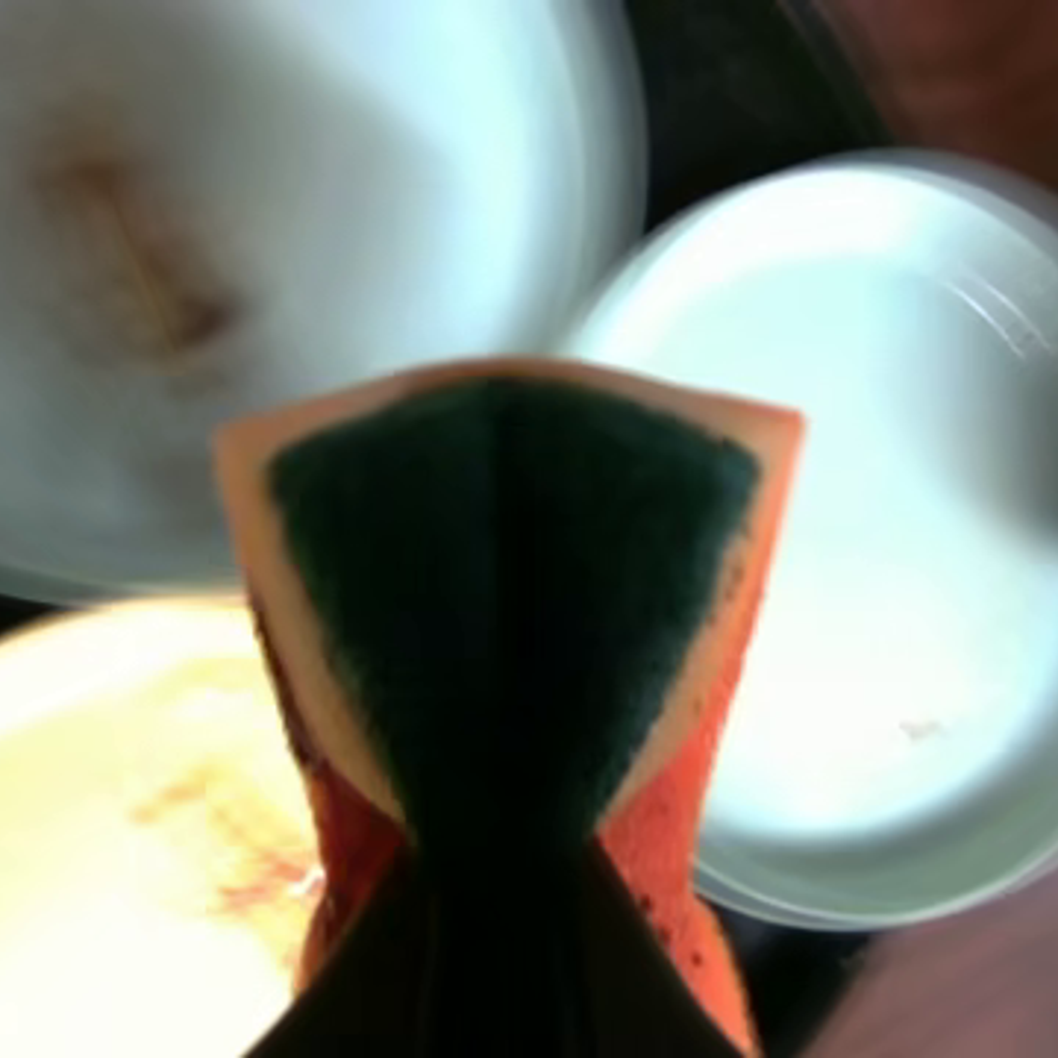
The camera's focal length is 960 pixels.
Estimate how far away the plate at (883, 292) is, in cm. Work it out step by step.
Real size ≈ 18.3 cm
Edges: (826, 167), (1003, 892)
Size in pixels = √((1003 - 826)² + (892 - 167)²) = 746 px
Depth = focal length · real size / size in pixels = 960 · 18.3 / 746 = 23.5 cm
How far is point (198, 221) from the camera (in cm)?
19.3
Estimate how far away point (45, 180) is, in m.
0.182
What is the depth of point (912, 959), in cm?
27.2
